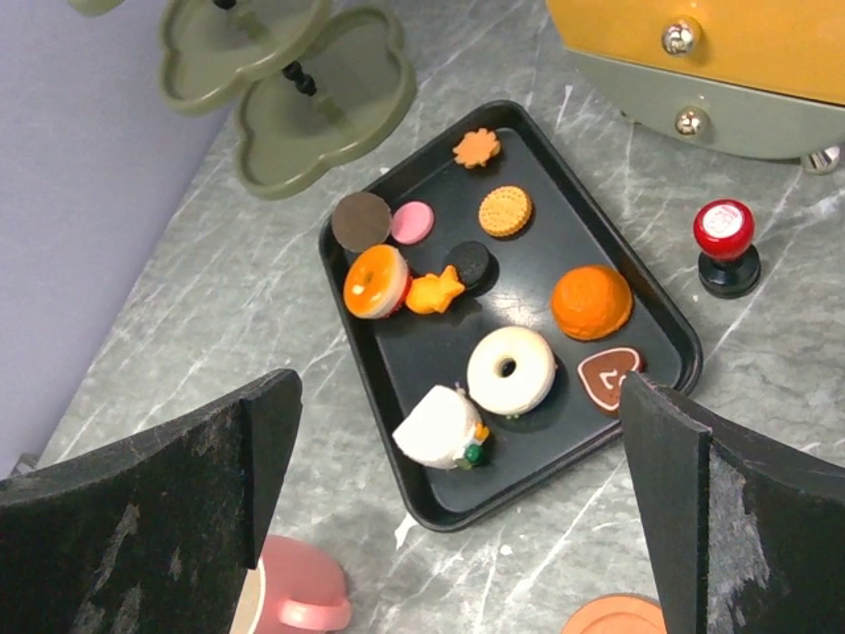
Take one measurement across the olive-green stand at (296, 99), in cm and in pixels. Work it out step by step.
Physical size ≈ 25.1 cm
Opposite edges: (165, 99), (412, 99)
Size in pixels = 412 − 165 = 247 px
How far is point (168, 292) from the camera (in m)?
0.688
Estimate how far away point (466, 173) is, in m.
0.557
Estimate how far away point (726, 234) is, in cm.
34.7
